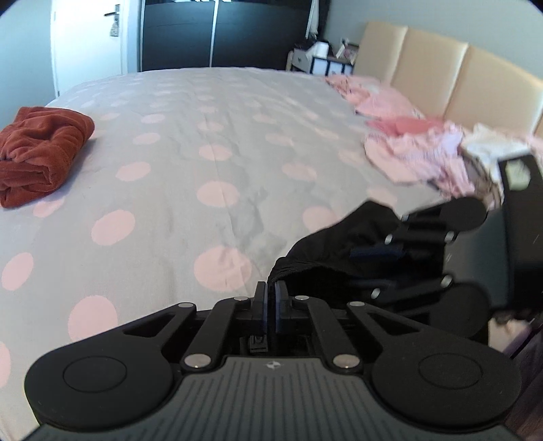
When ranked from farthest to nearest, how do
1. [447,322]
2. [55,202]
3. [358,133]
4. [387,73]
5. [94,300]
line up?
[387,73] > [358,133] > [55,202] > [94,300] > [447,322]

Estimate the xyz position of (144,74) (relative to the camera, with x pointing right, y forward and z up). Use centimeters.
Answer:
(-73.3, 111.3, 87.8)

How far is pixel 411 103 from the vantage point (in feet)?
3.497

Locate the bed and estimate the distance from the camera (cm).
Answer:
(190, 169), 45.8 cm

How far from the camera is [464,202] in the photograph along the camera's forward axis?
7.00 inches

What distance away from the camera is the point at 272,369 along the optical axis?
0.057m

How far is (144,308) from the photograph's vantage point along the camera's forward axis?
0.826 feet

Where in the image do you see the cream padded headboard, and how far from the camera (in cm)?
[457,78], 78.9 cm

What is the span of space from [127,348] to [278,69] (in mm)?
2674

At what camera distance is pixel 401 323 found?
0.247 ft

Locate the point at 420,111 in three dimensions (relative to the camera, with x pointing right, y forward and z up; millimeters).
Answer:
(776, 1058, 609)

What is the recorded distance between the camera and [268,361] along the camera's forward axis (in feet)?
0.197

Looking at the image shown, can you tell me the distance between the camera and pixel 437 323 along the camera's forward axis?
13.8 centimetres

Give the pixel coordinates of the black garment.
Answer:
(343, 244)

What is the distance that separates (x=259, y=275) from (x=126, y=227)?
208 mm

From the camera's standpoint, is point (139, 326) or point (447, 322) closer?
point (139, 326)

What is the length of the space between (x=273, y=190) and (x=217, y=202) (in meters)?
0.105

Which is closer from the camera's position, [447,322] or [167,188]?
[447,322]

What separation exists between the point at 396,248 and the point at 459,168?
21.30 inches

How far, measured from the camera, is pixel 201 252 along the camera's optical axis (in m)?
0.323
